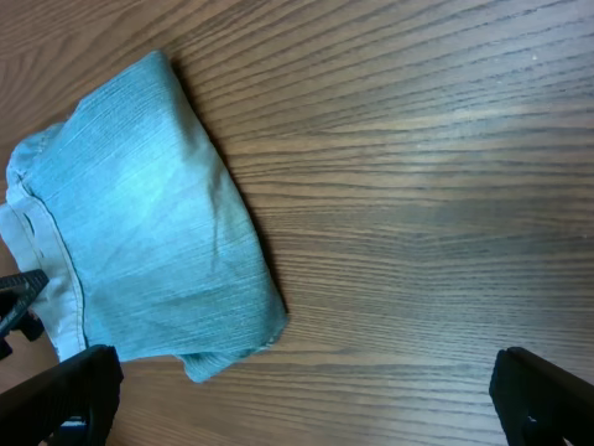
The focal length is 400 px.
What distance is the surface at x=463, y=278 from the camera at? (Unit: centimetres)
Approx. 25.1 cm
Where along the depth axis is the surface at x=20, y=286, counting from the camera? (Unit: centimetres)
Approx. 37.4 cm
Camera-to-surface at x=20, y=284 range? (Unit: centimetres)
Approx. 37.3 cm
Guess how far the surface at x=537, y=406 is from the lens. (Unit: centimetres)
Approx. 7.7 cm
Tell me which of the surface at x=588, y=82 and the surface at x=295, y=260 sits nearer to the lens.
The surface at x=588, y=82
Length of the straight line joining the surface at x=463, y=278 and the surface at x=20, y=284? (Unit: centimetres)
Approx. 38.0 cm
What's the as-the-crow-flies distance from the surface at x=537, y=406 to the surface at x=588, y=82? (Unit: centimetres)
Approx. 18.8 cm
